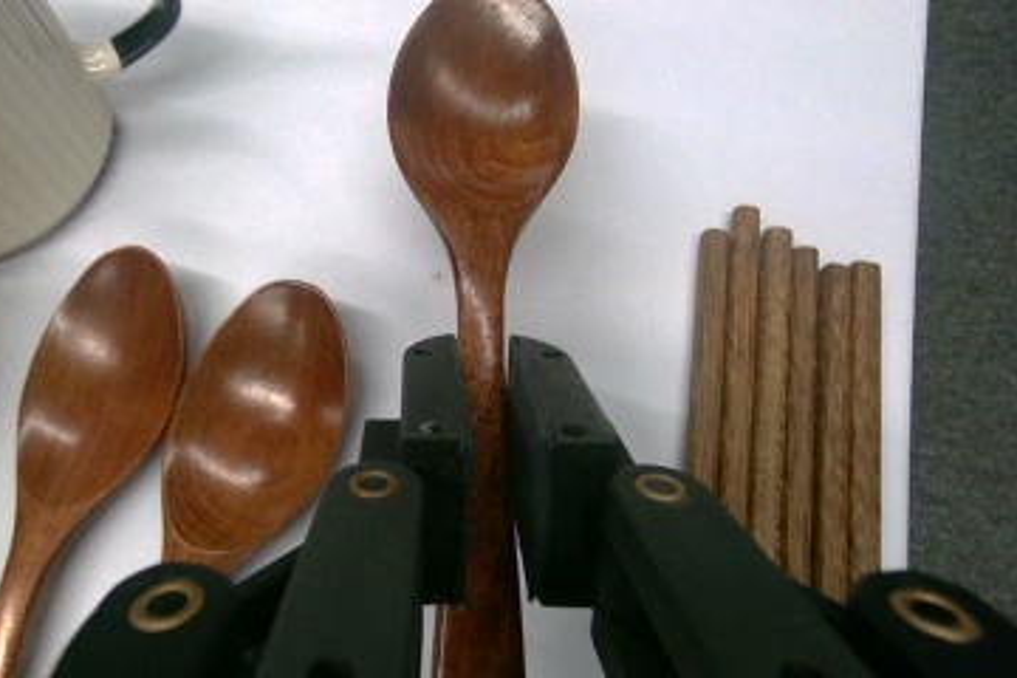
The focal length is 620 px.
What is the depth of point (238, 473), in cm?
14.3
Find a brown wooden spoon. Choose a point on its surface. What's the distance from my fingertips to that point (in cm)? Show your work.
Where the fingertips would meet: pixel (468, 374), depth ≈ 11.2 cm
Brown wooden spoon: pixel (261, 408), depth ≈ 14.7 cm
Ahead = object depth − fingertip depth = 14.7 − 11.2 = 3.5 cm
Right of the fingertips ≈ -4.7 cm
Down from the fingertips ≈ 1.0 cm
Straight-line distance = √(ahead² + right² + down²) = √(3.5² + (-4.7)² + 1.0²) = 5.9 cm
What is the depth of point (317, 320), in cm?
15.0
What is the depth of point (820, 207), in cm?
17.1
